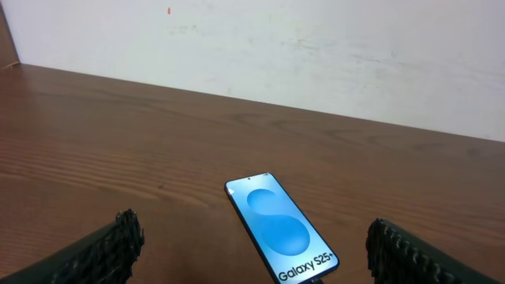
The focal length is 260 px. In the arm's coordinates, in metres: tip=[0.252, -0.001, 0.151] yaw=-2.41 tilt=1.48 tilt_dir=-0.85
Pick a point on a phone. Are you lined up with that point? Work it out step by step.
Phone: at (298, 256)
Spot straight below the gripper: below the picture
Offset right in the picture ≈ 0.072 m
Offset up in the picture ≈ 0.103 m
Picture right, in the arm's axes = (cos(yaw), sin(yaw)) = (cos(-2.41), sin(-2.41)) = (-0.744, -0.668)
Picture up, in the arm's axes = (-sin(yaw), cos(yaw)) = (0.668, -0.744)
Move = offset right × picture right + offset up × picture up = 0.072 × (-0.744, -0.668) + 0.103 × (0.668, -0.744) = (0.015, -0.125) m
Goal = tip + move = (0.252, -0.001) + (0.015, -0.125) = (0.267, -0.126) m
Distance to move = √(0.015² + (-0.125)²) = 0.126 m
Lined up (within 0.02 m)? 0.126 ≥ 0.02, so no
